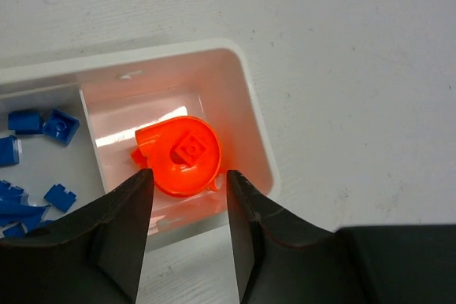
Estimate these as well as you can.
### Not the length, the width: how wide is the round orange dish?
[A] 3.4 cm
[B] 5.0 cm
B

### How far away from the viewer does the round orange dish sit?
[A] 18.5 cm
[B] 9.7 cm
A

